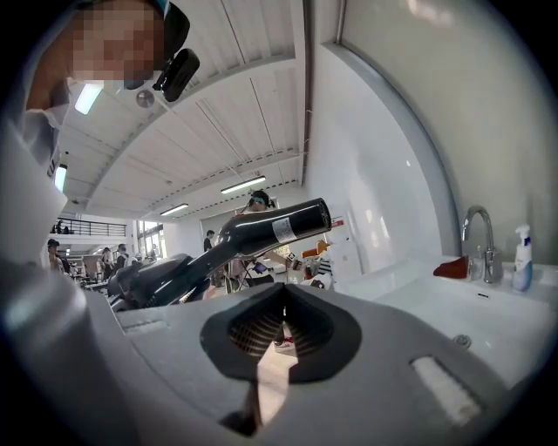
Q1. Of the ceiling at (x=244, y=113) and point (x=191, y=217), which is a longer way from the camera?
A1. point (x=191, y=217)

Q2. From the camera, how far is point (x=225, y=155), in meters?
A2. approximately 2.67 m

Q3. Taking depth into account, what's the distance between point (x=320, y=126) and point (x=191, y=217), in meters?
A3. approximately 4.75 m

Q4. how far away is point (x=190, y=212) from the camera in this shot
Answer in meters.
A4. approximately 4.25 m

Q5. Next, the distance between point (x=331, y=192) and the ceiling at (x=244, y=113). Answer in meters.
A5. approximately 1.97 m

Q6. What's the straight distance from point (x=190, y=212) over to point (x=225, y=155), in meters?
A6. approximately 2.87 m

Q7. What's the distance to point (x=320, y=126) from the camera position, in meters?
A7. approximately 1.74 m

